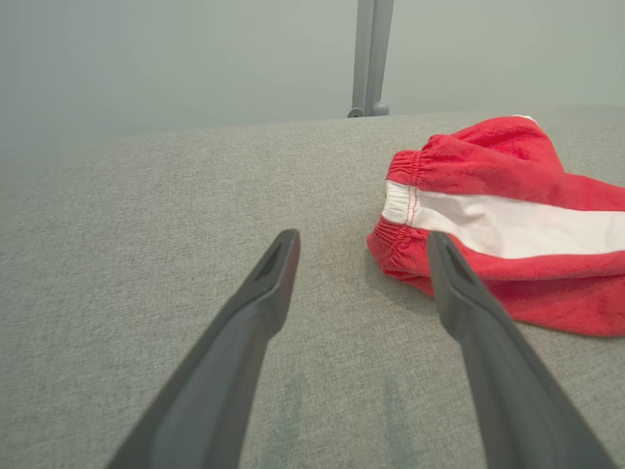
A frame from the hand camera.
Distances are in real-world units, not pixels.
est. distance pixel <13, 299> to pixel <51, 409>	8.2 centimeters.
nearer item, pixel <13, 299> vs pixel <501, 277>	Pixel <501, 277>.
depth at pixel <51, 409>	16.3 centimeters.
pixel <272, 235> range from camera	23.3 centimeters.
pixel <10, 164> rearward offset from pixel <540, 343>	14.5 centimeters.
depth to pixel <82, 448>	15.2 centimeters.
